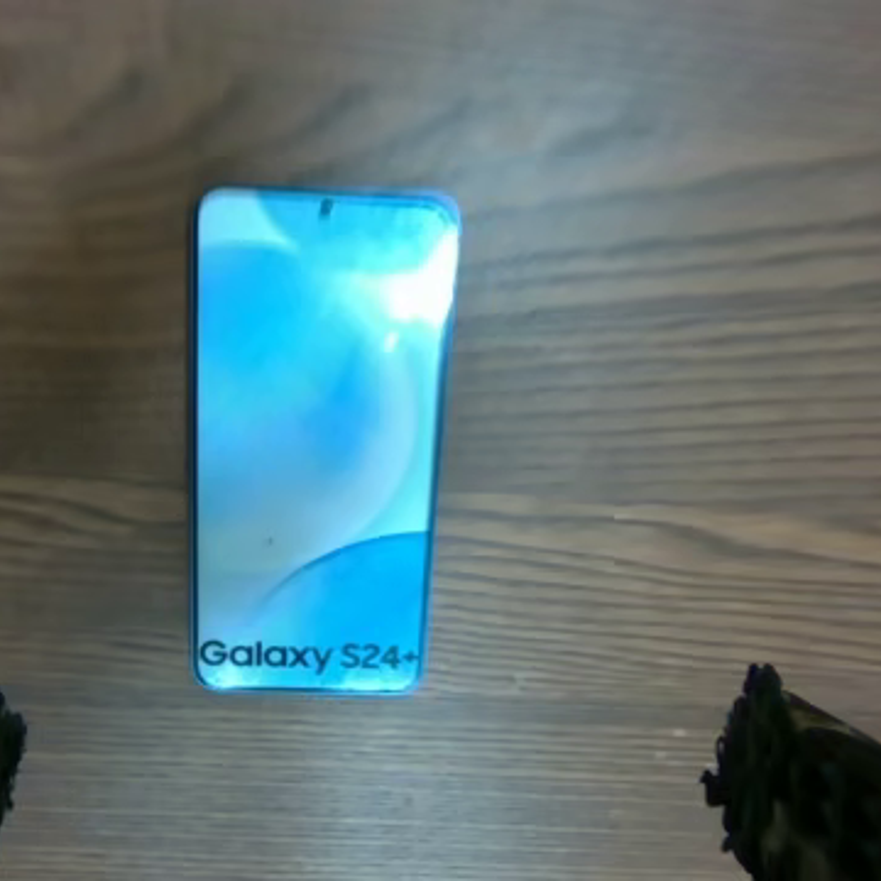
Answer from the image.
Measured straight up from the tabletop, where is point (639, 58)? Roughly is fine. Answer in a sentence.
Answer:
It's 0.00 m up.
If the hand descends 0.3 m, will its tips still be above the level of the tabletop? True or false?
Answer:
False
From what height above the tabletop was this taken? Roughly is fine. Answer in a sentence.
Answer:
The camera is at 0.24 m.
